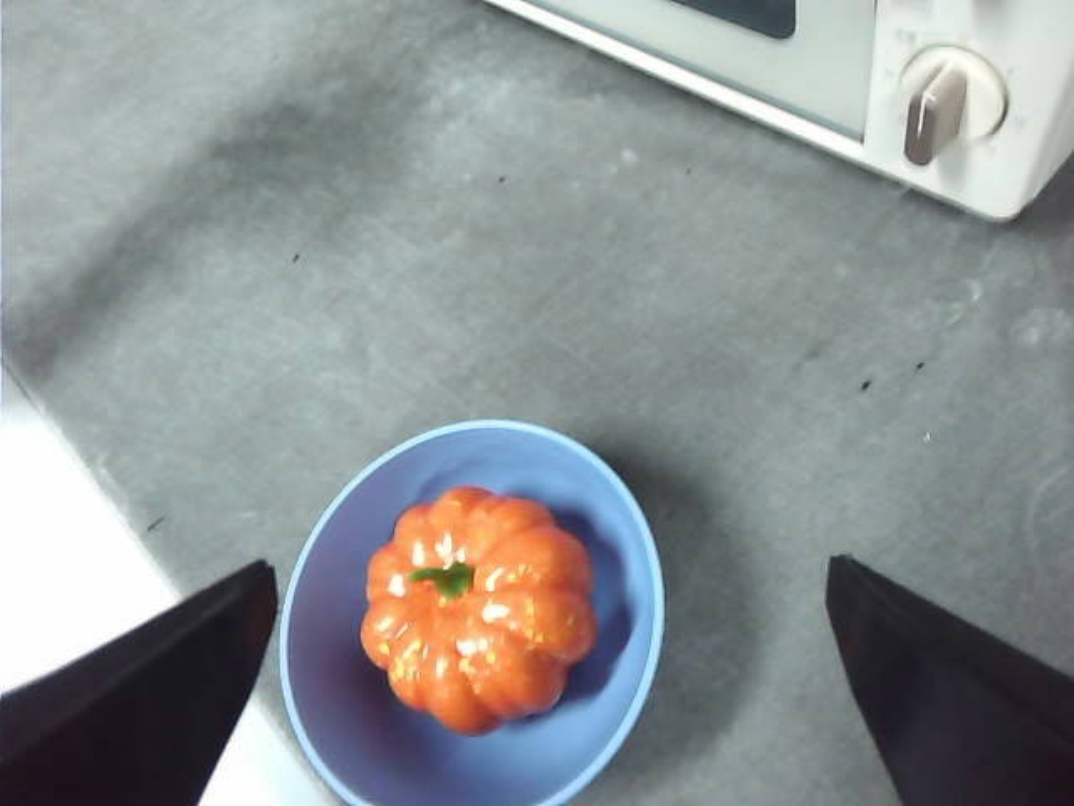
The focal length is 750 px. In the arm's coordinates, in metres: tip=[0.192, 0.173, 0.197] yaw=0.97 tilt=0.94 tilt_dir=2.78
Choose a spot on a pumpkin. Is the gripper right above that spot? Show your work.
Pumpkin: pixel (477, 613)
Where the gripper would land: (706, 728)
Error right in the image: about -0.062 m
Error up in the image: about 0.029 m
Image right, in the arm's axes = (cos(yaw), sin(yaw)) = (cos(0.97), sin(0.97)) = (0.565, 0.825)
Image up, in the arm's axes = (-sin(yaw), cos(yaw)) = (-0.825, 0.565)
Move = error right * image right + error up * image up = -0.062 * (0.565, 0.825) + 0.029 * (-0.825, 0.565) = (-0.059, -0.035) m
Goal = tip + move = (0.192, 0.173) + (-0.059, -0.035) = (0.133, 0.138) m
Length of the move = sqrt((-0.059)^2 + (-0.035)^2) = 0.069 m
Lined up (within 0.02 m)? 0.069 >= 0.02, so no
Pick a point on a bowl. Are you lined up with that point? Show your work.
Bowl: pixel (633, 536)
Where the gripper would land: (706, 728)
Error right in the image: about -0.014 m
Error up in the image: about 0.058 m
Image right, in the arm's axes = (cos(yaw), sin(yaw)) = (cos(0.97), sin(0.97)) = (0.565, 0.825)
Image up, in the arm's axes = (-sin(yaw), cos(yaw)) = (-0.825, 0.565)
Move = error right * image right + error up * image up = -0.014 * (0.565, 0.825) + 0.058 * (-0.825, 0.565) = (-0.056, 0.021) m
Goal = tip + move = (0.192, 0.173) + (-0.056, 0.021) = (0.136, 0.194) m
Length of the move = sqrt((-0.056)^2 + 0.021^2) = 0.060 m
Lined up (within 0.02 m)? 0.060 >= 0.02, so no
